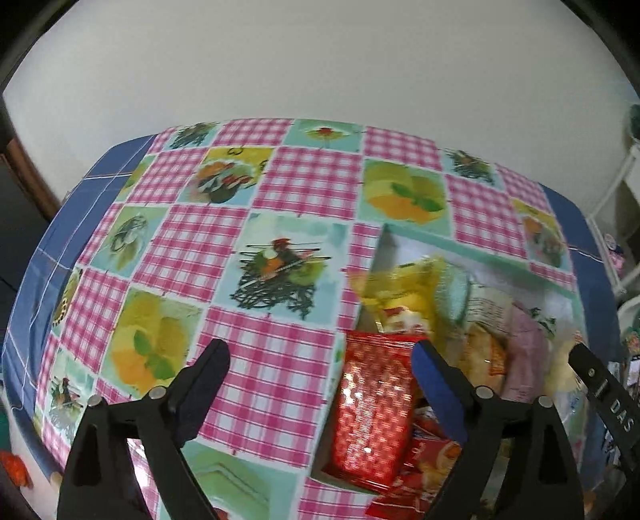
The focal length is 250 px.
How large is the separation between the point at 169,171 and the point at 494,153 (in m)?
0.57

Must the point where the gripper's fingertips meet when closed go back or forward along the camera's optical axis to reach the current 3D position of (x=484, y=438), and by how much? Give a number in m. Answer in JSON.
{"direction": "back", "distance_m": 0.084}

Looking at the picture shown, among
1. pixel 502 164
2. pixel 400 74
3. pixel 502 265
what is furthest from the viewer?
pixel 502 164

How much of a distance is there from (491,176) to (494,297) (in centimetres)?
24.4

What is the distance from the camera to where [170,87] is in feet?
1.04

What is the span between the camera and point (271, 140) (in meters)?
0.33

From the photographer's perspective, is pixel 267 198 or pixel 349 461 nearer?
pixel 349 461

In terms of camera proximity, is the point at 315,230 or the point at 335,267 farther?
the point at 315,230

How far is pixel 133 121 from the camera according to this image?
38.3cm

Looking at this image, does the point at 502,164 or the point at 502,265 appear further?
the point at 502,164

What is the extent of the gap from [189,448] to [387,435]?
16.5 cm

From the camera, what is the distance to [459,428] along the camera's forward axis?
2.37 inches

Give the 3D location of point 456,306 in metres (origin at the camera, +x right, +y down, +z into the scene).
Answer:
(0.118, 0.027, 0.185)

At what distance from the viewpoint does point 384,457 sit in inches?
4.96

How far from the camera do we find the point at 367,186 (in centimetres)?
28.7

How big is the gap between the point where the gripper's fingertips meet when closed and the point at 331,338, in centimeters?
7.9

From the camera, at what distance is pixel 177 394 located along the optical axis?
0.206ft

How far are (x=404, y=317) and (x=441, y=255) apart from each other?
11.6 centimetres

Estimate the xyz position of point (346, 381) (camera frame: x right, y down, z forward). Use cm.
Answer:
(1.9, 7.3, 15.6)

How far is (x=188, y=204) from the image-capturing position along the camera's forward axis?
11.33 inches

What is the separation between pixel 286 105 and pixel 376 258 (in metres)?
0.32

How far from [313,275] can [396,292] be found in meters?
0.09

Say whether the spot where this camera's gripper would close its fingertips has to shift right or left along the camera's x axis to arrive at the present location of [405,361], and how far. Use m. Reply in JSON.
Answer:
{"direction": "right", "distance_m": 0.054}

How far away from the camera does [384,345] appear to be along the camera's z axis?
15.0 centimetres

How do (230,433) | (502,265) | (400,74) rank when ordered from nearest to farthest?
(230,433), (502,265), (400,74)

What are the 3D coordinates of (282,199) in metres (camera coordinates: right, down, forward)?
(-0.043, -0.090, 0.282)

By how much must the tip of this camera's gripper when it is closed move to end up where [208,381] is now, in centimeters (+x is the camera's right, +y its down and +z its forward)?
(-4.1, 0.5, -5.2)
